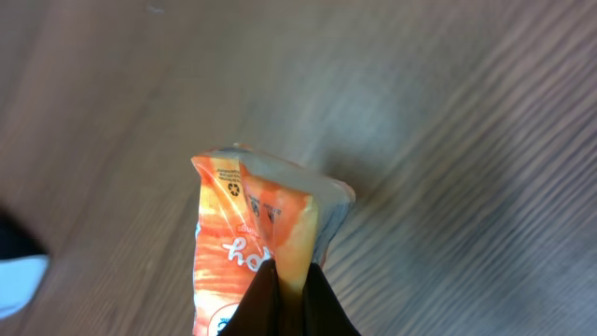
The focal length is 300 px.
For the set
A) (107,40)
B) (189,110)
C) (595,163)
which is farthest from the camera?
(107,40)

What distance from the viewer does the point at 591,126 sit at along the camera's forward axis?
7.47 inches

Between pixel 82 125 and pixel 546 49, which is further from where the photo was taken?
pixel 82 125

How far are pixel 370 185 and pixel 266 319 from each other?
0.183 metres

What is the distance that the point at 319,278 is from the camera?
0.257 feet

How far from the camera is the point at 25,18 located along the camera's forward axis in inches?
12.93

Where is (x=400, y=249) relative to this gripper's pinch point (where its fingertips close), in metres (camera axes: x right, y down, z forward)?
(0.079, 0.028, 0.132)

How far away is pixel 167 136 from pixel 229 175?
203mm

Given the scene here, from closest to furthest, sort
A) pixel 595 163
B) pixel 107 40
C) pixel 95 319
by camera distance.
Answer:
pixel 595 163
pixel 107 40
pixel 95 319

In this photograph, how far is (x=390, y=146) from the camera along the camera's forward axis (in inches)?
8.90

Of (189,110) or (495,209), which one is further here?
(189,110)

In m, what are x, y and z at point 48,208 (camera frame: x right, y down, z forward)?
(-0.276, 0.047, 0.335)

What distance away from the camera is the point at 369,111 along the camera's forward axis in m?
0.229

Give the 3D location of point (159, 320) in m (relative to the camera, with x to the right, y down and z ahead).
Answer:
(-0.134, 0.152, 0.297)

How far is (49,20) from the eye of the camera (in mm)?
319

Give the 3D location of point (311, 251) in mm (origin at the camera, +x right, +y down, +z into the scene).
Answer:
(4, 23, 83)

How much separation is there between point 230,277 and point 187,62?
8.84 inches

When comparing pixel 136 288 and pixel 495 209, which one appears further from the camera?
pixel 136 288

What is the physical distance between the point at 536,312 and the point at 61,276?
1.462ft

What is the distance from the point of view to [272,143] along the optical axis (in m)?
0.253

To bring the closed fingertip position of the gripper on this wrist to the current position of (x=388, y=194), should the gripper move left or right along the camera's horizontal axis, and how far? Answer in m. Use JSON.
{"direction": "right", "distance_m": 0.070}

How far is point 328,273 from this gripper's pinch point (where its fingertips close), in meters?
0.160

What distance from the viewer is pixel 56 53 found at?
0.320 m

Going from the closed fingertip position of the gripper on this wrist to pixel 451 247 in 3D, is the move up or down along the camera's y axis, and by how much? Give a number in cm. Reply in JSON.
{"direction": "down", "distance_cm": 2.4}

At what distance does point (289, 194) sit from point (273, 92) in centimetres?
17.7

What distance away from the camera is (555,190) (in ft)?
0.646

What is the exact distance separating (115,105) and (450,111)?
0.995 feet
